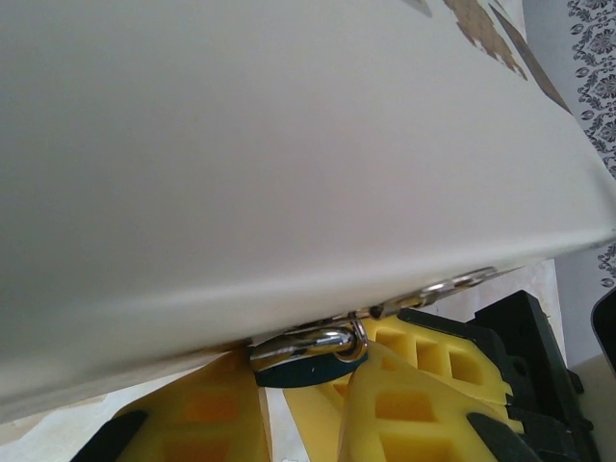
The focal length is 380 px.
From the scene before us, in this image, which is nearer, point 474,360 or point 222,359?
point 222,359

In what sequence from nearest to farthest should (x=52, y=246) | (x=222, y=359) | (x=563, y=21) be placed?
(x=52, y=246) → (x=222, y=359) → (x=563, y=21)

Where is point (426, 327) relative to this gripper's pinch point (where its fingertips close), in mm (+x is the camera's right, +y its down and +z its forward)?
(40, -4, 30)

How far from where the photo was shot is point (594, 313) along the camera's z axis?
0.116 metres

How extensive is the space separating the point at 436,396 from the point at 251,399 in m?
0.034

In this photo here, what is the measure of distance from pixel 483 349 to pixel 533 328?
3.0 centimetres

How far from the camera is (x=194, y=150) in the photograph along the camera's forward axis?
0.126 ft

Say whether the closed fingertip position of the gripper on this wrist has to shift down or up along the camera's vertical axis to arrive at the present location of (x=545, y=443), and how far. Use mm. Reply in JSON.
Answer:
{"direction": "down", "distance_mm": 25}

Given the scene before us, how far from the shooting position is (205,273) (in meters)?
0.037

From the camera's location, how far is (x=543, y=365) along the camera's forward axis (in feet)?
0.424

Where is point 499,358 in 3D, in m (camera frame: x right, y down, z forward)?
(0.065, 0.041, 0.123)

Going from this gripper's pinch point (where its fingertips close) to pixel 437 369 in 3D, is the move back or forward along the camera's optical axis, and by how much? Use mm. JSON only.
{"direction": "forward", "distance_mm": 21}

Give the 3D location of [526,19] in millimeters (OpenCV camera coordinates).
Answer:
(332, -317, 554)

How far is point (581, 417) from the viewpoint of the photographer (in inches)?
4.83

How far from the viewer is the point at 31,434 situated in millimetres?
128

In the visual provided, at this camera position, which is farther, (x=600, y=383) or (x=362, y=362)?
(x=600, y=383)

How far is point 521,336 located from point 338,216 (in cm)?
12.5

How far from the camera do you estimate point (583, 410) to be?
12.8 centimetres

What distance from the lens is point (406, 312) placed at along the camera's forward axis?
0.415ft

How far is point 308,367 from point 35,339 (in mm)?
53

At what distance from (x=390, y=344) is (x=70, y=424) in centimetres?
11.8

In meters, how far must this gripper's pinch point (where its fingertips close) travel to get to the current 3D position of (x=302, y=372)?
0.020

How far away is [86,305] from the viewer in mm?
32

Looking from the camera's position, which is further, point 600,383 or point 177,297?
point 600,383

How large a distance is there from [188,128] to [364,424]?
52 mm

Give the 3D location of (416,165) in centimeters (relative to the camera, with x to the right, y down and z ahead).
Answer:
(1.9, -1.2, 6.3)

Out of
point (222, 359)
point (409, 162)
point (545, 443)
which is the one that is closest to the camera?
point (409, 162)
